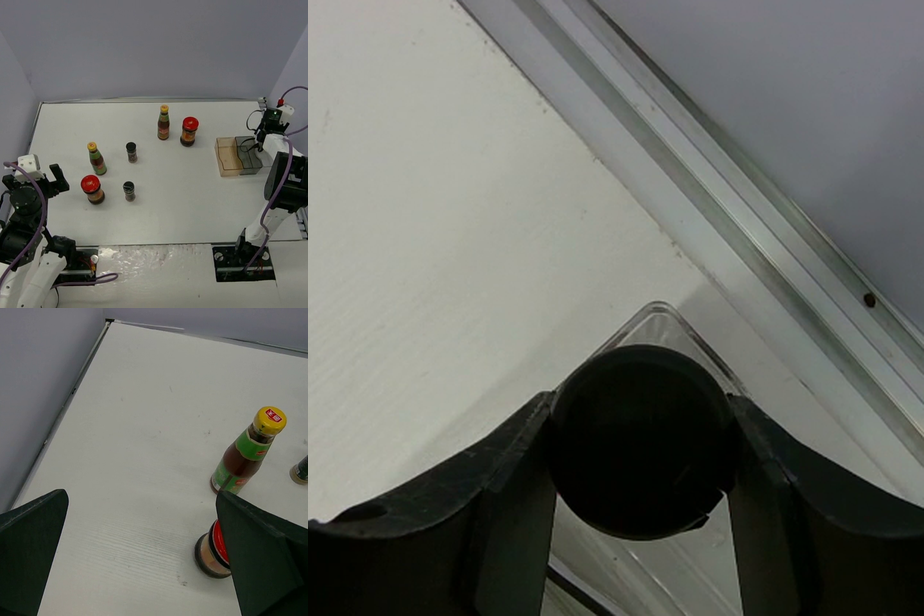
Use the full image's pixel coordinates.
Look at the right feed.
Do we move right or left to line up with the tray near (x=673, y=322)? I'm going with right.
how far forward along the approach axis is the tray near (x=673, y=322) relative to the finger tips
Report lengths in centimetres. That'd be 8.0 centimetres.
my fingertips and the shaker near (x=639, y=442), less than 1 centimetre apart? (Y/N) N
